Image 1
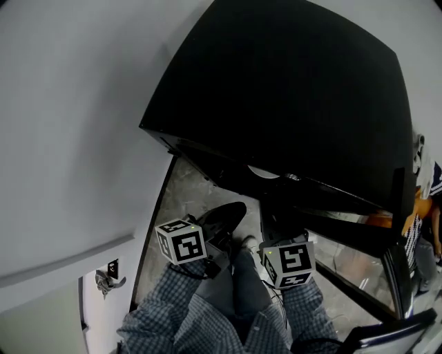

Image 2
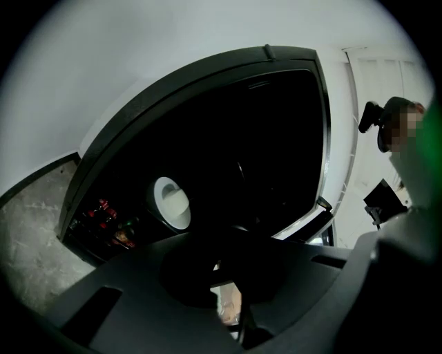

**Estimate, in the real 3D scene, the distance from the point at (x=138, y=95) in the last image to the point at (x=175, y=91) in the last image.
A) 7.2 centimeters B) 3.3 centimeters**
B)

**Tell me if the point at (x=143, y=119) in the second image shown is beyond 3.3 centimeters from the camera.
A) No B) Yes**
B)

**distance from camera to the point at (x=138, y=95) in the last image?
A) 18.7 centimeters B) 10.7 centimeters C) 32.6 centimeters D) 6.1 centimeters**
D)

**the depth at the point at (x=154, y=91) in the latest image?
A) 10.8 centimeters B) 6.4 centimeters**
B)

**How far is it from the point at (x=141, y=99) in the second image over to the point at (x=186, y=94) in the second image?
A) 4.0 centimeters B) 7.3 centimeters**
A)

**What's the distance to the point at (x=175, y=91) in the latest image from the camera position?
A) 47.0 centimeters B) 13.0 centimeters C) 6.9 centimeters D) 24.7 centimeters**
C)

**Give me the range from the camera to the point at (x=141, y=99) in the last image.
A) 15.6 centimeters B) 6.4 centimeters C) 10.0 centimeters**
B)

